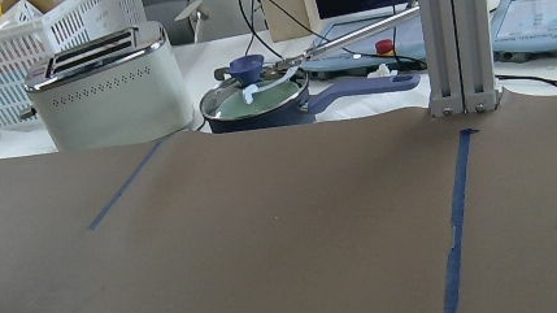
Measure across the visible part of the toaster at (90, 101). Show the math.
True size ~ 23.8 cm
Endpoints: (42, 119), (178, 70)
Size in pixels = sqrt((178 - 42)**2 + (119 - 70)**2) = 145 px
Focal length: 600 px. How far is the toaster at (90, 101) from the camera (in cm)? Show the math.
Distance from the camera = focal length * true size / size in pixels = 600 * 23.8 / 145 = 98.5 cm
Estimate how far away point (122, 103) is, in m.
0.977
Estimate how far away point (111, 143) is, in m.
1.006
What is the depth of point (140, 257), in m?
0.614
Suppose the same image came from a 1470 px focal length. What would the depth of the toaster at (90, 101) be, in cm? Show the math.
Distance from the camera = focal length * true size / size in pixels = 1470 * 23.8 / 145 = 241.3 cm
